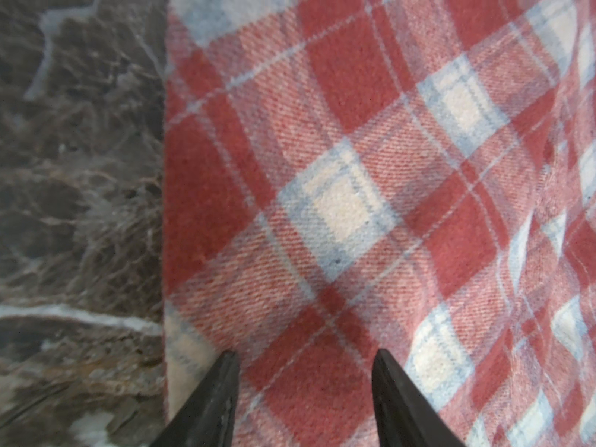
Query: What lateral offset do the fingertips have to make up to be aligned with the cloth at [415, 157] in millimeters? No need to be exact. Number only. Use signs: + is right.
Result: 52
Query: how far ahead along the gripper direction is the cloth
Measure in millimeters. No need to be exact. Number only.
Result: 53
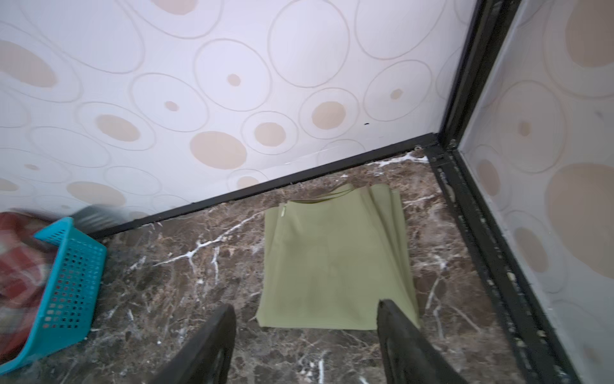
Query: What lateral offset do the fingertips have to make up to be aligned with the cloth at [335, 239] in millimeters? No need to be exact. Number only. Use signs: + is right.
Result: 49
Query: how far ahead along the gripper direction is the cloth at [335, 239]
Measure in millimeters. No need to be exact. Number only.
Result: 213
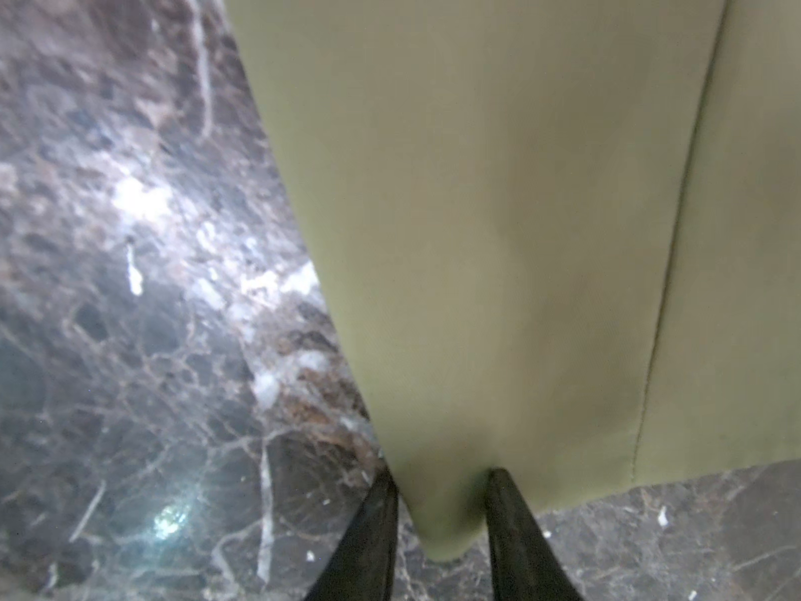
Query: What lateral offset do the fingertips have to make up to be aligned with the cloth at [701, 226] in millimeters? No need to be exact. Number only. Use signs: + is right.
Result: 69
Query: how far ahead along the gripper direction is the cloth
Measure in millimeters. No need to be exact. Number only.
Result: 24
